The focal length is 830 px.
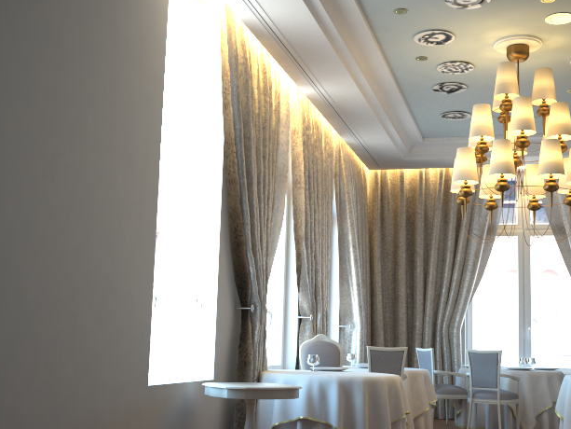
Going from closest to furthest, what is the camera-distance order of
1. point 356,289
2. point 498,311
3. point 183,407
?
1. point 183,407
2. point 356,289
3. point 498,311

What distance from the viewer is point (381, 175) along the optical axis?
1405 centimetres

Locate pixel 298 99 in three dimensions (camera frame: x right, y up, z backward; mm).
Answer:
(162, 1418, -10213)

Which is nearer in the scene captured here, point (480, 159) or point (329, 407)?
point (329, 407)

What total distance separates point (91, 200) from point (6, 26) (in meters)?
1.30

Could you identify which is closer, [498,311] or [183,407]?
[183,407]

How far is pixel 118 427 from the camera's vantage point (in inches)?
226

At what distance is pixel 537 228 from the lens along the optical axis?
44.2 ft

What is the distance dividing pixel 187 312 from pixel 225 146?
1592 mm

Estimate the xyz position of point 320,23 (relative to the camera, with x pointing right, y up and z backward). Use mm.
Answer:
(334, 1790, -7790)

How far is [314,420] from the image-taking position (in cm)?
743

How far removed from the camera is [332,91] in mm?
9753

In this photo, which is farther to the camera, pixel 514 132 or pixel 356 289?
pixel 356 289

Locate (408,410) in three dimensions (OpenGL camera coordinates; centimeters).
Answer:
(121, -192, -805)

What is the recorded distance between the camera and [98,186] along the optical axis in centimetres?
552

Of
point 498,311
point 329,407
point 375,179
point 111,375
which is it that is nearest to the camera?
point 111,375

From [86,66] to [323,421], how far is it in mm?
3871

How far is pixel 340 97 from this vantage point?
996cm

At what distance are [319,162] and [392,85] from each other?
4.56ft

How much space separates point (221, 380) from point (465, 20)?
4230mm

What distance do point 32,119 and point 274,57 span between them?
422cm

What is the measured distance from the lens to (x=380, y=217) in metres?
13.8

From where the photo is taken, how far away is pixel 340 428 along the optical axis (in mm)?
7376
